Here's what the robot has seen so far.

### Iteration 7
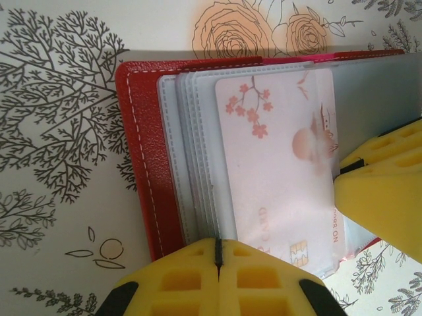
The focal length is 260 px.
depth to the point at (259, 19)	0.112 metres.
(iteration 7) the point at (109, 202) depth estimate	0.086 metres.

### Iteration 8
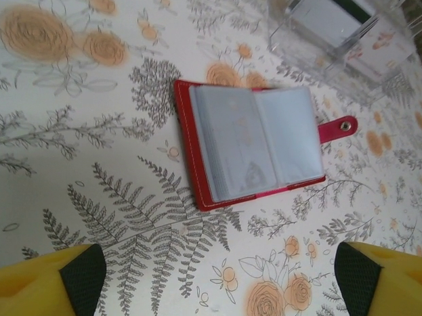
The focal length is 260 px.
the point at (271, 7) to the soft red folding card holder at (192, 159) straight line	0.245 metres.
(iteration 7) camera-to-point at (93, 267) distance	0.084 metres.

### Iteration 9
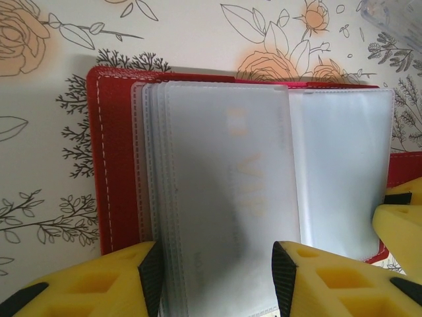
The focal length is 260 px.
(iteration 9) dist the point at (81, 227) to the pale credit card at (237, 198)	0.057 metres.
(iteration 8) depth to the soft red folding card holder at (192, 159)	0.197 metres.

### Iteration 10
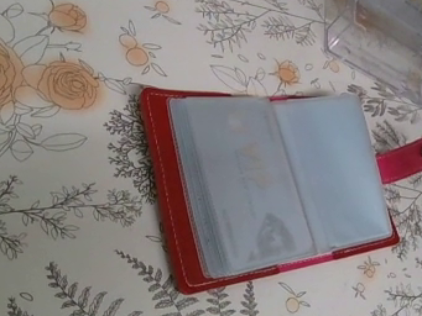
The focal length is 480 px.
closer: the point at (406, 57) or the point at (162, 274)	The point at (162, 274).
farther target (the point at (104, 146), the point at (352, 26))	The point at (352, 26).
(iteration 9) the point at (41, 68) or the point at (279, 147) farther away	The point at (279, 147).
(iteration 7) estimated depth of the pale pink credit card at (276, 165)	0.097 metres.
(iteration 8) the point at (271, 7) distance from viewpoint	0.326 metres.
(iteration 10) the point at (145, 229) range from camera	0.228 metres.
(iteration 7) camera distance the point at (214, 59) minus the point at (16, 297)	0.025 metres.
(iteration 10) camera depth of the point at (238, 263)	0.233 metres.
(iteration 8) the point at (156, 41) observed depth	0.218 metres.
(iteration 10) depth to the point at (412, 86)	0.385 metres.
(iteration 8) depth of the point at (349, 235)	0.285 metres.
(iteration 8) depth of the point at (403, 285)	0.061 metres.
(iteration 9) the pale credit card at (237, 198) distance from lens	0.101 metres.
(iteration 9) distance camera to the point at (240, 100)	0.101 metres.
